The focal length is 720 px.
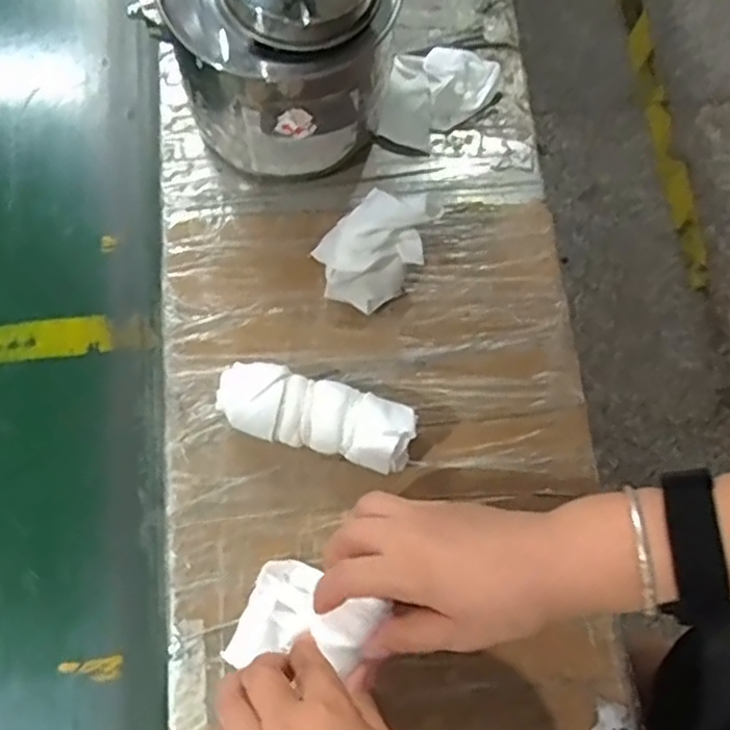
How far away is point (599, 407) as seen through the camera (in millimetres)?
1230

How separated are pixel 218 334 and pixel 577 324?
90.0 centimetres

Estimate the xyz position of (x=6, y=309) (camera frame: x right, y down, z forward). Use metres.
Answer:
(-0.249, -0.038, 0.497)

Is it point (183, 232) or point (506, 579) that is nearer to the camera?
point (506, 579)

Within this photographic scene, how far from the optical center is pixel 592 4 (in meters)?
1.526

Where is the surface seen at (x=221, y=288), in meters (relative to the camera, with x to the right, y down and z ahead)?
(-0.096, -0.051, 0.480)

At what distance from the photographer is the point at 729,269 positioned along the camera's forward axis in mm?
1398

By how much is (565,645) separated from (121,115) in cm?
48.3

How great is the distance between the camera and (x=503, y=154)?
0.520 meters

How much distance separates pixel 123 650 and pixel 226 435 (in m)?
0.147

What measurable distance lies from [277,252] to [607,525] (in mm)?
277

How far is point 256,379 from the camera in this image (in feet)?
1.393

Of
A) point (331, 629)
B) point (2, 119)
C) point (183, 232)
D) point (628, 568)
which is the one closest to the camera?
point (628, 568)

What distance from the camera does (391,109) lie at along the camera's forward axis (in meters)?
0.513

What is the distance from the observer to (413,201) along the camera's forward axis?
42.5cm

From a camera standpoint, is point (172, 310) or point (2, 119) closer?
point (172, 310)

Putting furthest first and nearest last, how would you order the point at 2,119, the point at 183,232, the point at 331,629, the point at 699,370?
the point at 699,370
the point at 2,119
the point at 183,232
the point at 331,629

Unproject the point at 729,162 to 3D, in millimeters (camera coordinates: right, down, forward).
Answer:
(716, -396, 1420)

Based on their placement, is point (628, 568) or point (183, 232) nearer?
point (628, 568)

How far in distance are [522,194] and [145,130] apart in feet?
0.930

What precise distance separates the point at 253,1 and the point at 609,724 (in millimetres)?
455

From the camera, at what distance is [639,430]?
1178 mm

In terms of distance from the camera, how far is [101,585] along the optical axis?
45.3 cm
